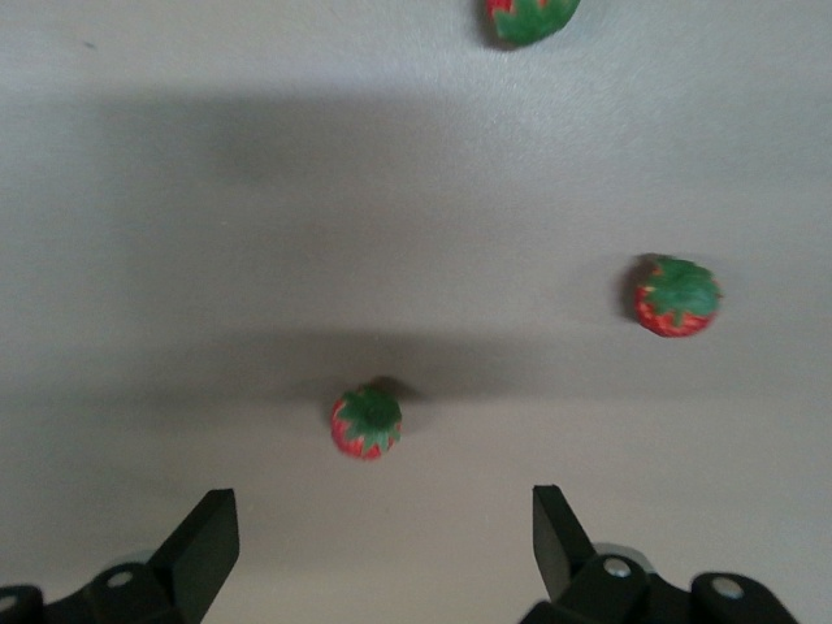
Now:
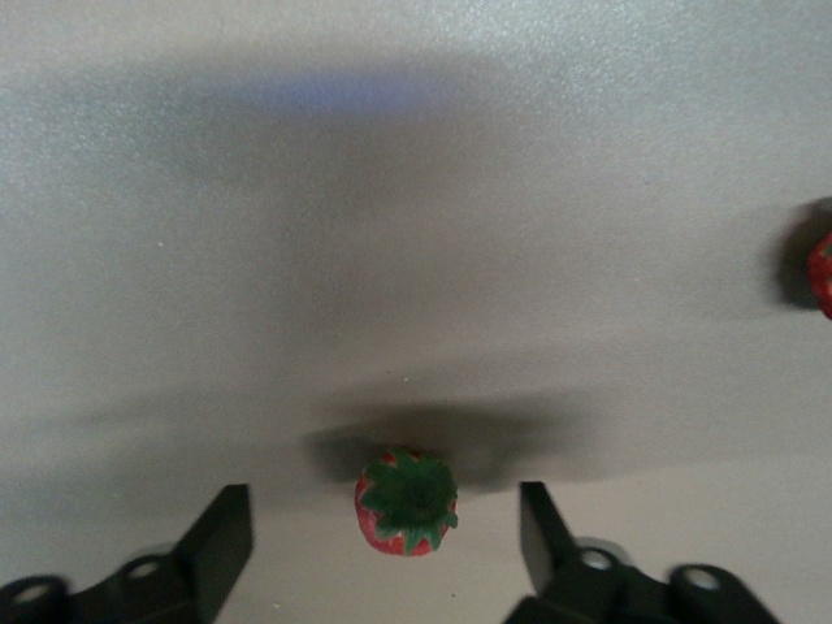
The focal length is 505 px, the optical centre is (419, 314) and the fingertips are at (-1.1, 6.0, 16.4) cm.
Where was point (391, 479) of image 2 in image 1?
[357, 404]
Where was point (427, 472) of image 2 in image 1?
[382, 403]
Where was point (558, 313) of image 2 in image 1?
[483, 306]
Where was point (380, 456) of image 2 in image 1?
[351, 389]
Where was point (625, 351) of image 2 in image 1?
[524, 336]
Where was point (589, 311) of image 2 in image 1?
[503, 307]
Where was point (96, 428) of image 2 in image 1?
[139, 357]
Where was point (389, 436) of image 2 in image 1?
[358, 377]
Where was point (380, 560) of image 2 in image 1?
[343, 463]
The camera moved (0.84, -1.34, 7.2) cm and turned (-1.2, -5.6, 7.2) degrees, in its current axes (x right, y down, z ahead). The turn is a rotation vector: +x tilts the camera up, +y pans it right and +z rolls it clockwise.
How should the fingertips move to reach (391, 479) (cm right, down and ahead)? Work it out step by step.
In image 1: (357, 404)
Lens distortion: small
Without the rotation = (357, 404) rotated by (1.2, 5.6, -7.2) degrees = (418, 397)
Shift in y = 397 - 479 = -82 px
Pixels from centre = 397 - 314 = 83 px
Depth = (focal length * move down - pixels from centre * move ahead) / shift = (505 * (-1.34) - 83 * 7.2) / (-82) = (-676.7 - 597.6) / (-82) = -1274.3 / (-82) = 15.5 cm
Right of the camera = (x - centre x) * depth / focal length = (391 - 419) * 15.5 / 505 = -0.9 cm
Down from the camera = (y - centre y) * depth / focal length = (479 - 314) * 15.5 / 505 = 5.1 cm
From the fingertips = (right, down, depth) - fingertips = (-0.9, 5.1, 15.5) - (-1.1, 6.0, 16.4) = (0.2, -0.9, -0.9) cm
Between the fingers? yes
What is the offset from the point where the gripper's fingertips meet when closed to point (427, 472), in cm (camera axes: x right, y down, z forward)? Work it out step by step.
In image 1: (382, 403)
Lens distortion: small
Without the rotation = (382, 403) rotated by (1.2, 5.6, -7.2) degrees = (442, 393)
Shift in y = 393 - 472 = -79 px
Pixels from centre = 393 - 314 = 79 px
Depth = (focal length * move down - pixels from centre * move ahead) / shift = (505 * (-1.34) - 79 * 7.2) / (-79) = (-676.7 - 568.8) / (-79) = -1245.5 / (-79) = 15.8 cm
Right of the camera = (x - centre x) * depth / focal length = (427 - 419) * 15.8 / 505 = 0.3 cm
Down from the camera = (y - centre y) * depth / focal length = (472 - 314) * 15.8 / 505 = 4.9 cm
From the fingertips = (right, down, depth) - fingertips = (0.3, 4.9, 15.8) - (-1.1, 6.0, 16.4) = (1.4, -1.1, -0.6) cm
Between the fingers? maybe
